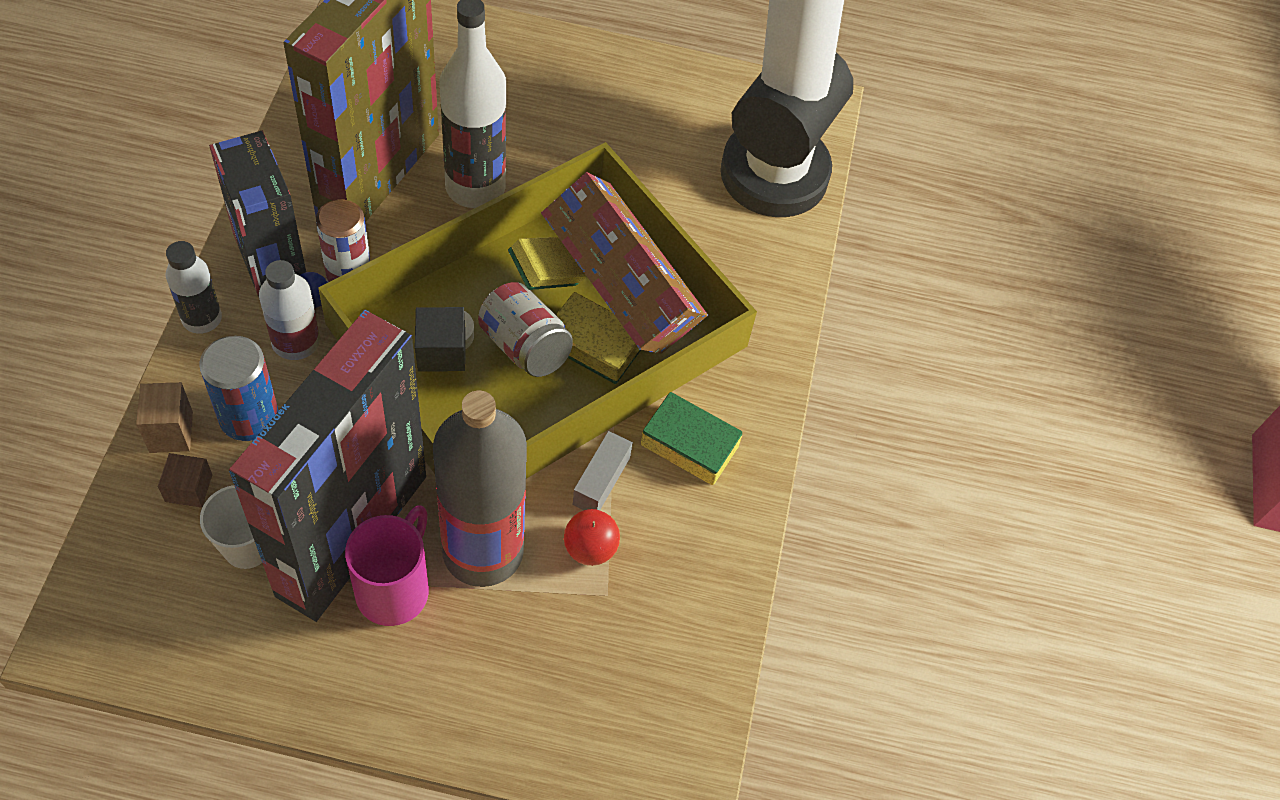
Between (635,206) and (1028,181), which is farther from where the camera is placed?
(1028,181)

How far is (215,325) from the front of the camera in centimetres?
163.4

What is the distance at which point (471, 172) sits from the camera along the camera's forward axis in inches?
66.79

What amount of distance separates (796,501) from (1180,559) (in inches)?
28.81

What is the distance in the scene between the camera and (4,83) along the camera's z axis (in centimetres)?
298.8

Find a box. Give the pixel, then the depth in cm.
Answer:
(623,264), 157.4 cm

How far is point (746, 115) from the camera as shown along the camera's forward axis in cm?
167.7

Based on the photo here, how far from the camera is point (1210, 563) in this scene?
2.646 m

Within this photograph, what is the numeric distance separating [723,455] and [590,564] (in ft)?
0.649

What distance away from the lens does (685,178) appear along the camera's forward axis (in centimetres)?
180.9

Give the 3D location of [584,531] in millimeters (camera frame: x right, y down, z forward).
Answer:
(-59, 139, 1483)

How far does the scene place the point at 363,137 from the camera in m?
1.618

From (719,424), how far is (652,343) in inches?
4.71

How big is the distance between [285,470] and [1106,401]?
201.4cm

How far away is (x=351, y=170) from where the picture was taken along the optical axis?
162.9 centimetres

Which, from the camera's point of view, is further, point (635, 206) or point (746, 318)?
point (635, 206)

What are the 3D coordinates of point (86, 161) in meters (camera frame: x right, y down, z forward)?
(-1.143, -0.493, 2.902)

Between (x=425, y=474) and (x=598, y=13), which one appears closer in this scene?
(x=425, y=474)
